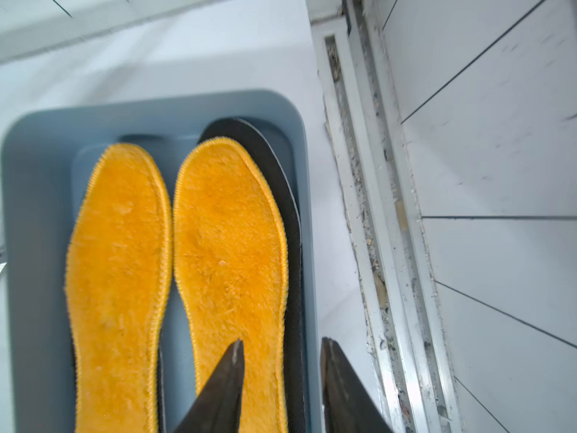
### Let me know the depth of the metal rail @ (369, 224).
It's 18.8 centimetres away.

### What lateral correction lines the TCP up with the metal rail @ (369, 224)?
Estimate: 6.6 centimetres to the right.

### how far left right up down to get on the black insole @ (284, 180)
0.1 centimetres to the left and 3.9 centimetres up, then it's aligned.

